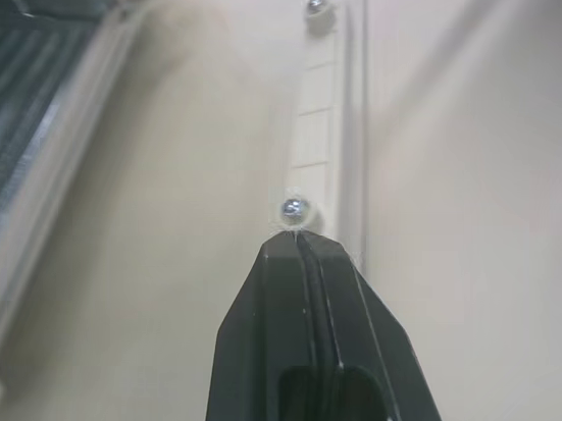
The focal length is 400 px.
### From where this photo was taken, how far away is pixel (287,210)? I need it in centimetres. Roughly is fine.
12

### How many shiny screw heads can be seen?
Two.

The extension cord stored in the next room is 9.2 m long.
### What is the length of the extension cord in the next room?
9.2 m.

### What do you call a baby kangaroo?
A joey.

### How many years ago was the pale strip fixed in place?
Can't tell from the photo.

### Okay, pixel (89,140) versus pixel (259,321): which one's closer to the camera?
pixel (259,321)

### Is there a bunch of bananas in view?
No, there aren't any bananas in view.

### quick q: the spot at (313,149) farther from cam than pixel (361,286)? Return a boolean.
True

### Compute the depth of pixel (316,355) in camera coordinates. I need it in centimetres. Roughly is fine.
6

